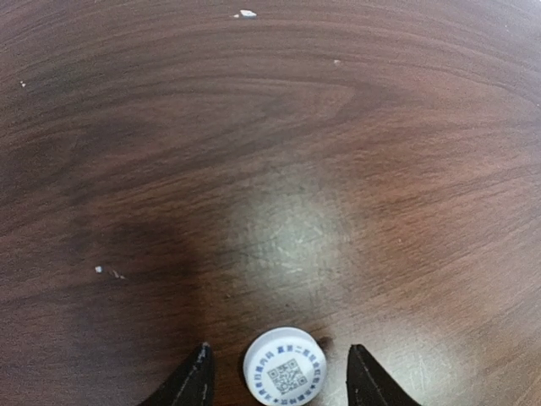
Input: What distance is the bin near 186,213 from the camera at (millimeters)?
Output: I can't see the bin here.
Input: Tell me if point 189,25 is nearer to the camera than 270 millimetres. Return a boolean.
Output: true
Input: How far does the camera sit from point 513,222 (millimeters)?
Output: 136 millimetres
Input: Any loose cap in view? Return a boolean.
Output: true
